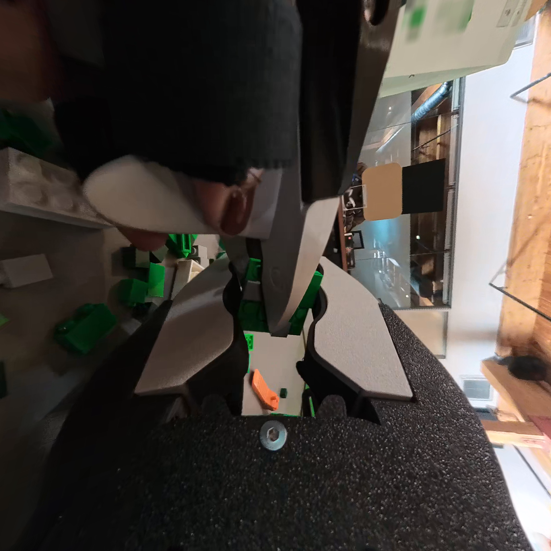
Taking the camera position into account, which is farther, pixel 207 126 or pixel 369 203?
pixel 369 203

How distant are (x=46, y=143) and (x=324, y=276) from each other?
0.112 metres

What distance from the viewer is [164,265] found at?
0.427 feet

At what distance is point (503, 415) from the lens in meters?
3.882

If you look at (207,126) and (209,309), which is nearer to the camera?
(207,126)

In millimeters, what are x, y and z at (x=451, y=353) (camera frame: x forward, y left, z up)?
(3967, -3016, -1342)

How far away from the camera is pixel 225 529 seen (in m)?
0.038

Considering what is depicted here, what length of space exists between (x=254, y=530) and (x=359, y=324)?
6.0 cm

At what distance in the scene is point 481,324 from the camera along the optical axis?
3.677 m

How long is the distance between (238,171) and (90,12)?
1.23 inches

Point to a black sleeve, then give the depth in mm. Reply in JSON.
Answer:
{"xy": [179, 89], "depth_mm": 36}

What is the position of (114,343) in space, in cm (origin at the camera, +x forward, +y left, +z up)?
(10.0, 6.9, -2.9)

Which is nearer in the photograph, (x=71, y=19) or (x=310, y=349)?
(x=71, y=19)

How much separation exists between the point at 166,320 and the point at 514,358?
5.192 meters

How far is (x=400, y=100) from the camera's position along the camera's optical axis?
10.093 ft

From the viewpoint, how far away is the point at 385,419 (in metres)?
0.056

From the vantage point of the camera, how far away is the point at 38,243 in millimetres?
77

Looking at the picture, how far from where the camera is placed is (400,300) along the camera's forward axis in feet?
12.897
